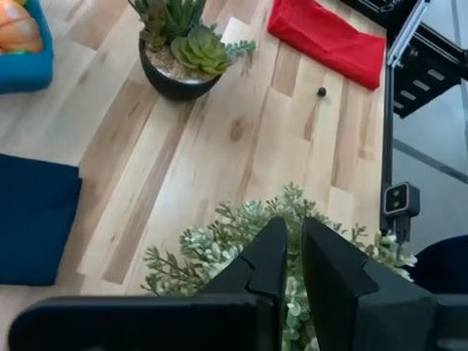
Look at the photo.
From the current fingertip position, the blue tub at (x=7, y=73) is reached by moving 26.1 cm to the left, 4.8 cm up and 21.5 cm forward.
